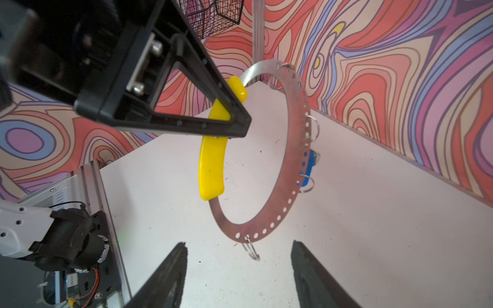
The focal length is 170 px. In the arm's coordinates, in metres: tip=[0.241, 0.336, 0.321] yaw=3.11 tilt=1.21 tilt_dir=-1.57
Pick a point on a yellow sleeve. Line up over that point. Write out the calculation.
Yellow sleeve: at (212, 164)
Spot straight below the gripper: (249, 300)
Offset right in the picture ≈ -0.013 m
Offset up in the picture ≈ 0.047 m
Picture right, in the arm's axes = (cos(yaw), sin(yaw)) = (cos(3.11), sin(3.11)) = (-1.000, 0.032)
Picture up, in the arm's axes = (-sin(yaw), cos(yaw)) = (-0.032, -1.000)
Move = offset right * picture right + offset up * picture up = -0.013 * (-1.000, 0.032) + 0.047 * (-0.032, -1.000) = (0.011, -0.047) m
Target = tip + move = (0.241, 0.336) + (0.011, -0.047) = (0.252, 0.289) m
Distance to move = sqrt(0.011^2 + (-0.047)^2) = 0.048 m
Lined up already (within 0.02 m)? 0.048 >= 0.02, so no
